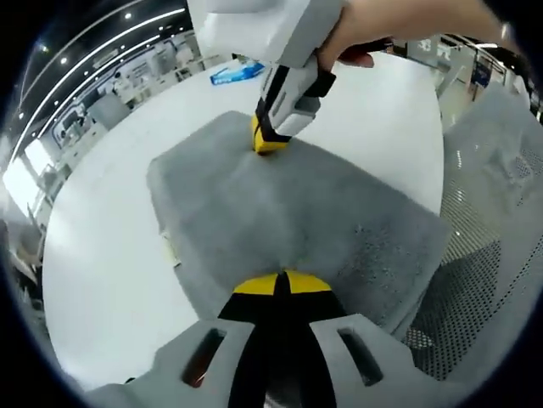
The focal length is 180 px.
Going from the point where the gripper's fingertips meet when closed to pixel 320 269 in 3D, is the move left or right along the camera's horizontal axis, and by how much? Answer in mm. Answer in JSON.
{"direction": "right", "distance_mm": 31}

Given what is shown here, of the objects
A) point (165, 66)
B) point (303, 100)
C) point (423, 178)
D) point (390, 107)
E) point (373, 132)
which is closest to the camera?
point (303, 100)

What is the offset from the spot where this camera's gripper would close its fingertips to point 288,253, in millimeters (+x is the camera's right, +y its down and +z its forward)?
(10, -10, 1)

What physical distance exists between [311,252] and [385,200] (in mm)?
79

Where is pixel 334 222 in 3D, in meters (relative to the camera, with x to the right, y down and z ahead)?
(0.043, 0.019, 0.134)

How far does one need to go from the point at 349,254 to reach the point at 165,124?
0.47 metres

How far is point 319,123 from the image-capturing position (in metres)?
0.24

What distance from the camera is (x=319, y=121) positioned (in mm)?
246

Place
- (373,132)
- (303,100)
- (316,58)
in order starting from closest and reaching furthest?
(316,58), (303,100), (373,132)

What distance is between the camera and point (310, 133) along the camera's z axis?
0.742 ft

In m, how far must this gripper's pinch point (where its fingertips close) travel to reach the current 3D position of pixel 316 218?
0.05

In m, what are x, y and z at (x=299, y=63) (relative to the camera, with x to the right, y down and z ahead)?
(0.012, -0.080, 0.085)

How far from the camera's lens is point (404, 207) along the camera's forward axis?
12.6 cm

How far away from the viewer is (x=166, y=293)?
12.1 centimetres

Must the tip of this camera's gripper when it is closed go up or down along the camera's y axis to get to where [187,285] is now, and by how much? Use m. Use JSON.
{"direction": "down", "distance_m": 0.021}

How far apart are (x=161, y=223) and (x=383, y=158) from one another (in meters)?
0.26

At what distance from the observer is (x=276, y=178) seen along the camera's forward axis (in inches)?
6.81

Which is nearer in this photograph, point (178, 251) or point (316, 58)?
point (316, 58)

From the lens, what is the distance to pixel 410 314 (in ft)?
0.25

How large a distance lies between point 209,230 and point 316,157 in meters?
0.13

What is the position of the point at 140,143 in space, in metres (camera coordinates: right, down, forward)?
(-0.335, -0.132, 0.328)

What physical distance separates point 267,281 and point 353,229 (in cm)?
7.5

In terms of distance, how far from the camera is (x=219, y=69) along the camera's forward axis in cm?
74.1

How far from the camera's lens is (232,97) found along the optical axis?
37.1 cm

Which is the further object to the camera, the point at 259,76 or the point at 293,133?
the point at 259,76

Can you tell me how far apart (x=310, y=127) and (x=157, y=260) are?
249 mm

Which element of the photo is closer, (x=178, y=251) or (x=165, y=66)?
(x=178, y=251)
